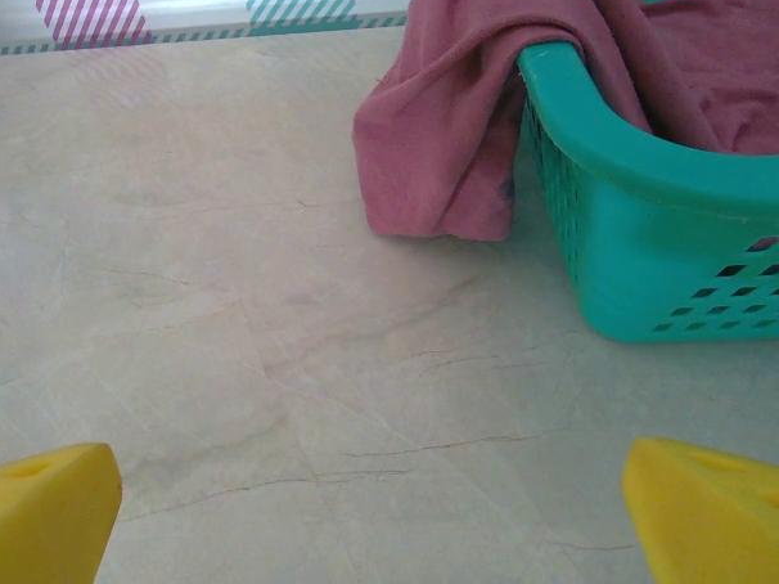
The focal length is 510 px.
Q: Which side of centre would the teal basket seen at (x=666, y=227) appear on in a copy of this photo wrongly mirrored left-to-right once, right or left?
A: left
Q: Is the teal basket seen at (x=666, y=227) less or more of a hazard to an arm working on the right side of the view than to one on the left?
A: more
